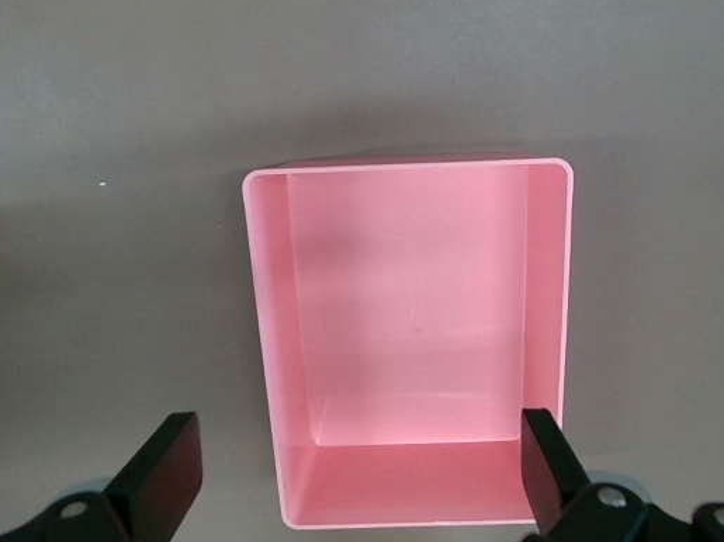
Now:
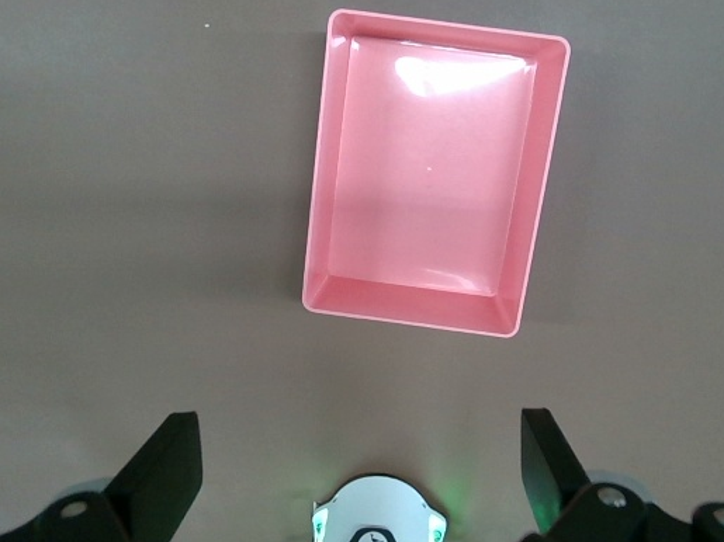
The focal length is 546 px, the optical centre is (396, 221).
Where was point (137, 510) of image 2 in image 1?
on the gripper
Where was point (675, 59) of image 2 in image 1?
[703, 131]
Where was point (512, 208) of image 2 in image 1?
[523, 339]
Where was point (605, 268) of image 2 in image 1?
[648, 388]
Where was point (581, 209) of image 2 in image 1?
[609, 327]
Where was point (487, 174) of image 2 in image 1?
[486, 306]
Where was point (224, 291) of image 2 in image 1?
hidden
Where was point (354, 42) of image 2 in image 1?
[291, 177]
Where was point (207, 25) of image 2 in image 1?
[102, 187]
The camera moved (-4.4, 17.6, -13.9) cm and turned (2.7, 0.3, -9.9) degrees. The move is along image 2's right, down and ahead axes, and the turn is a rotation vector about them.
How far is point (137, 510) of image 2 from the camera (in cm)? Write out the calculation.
In image 1: it moves with the camera, so can't triangulate
Estimated depth: about 11.5 cm
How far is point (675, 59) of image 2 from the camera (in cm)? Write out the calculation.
In image 1: (703, 131)
Lens distortion: small
Without the rotation = (703, 131) rotated by (-2.7, -0.3, 9.9) degrees = (707, 211)
Disparity in y = 211 - 59 = 152 px
Pixels from centre = 211 - 221 = -10 px
Depth = (focal length * move down - pixels from centre * move ahead) / disparity = (546 * 17.6 - (-10) * (-13.9)) / 152 = (9609.6 - 139) / 152 = 9470.6 / 152 = 62.3 cm
